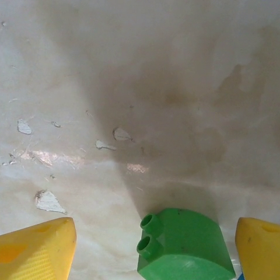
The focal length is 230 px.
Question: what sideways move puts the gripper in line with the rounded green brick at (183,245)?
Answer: right: 0.012 meters

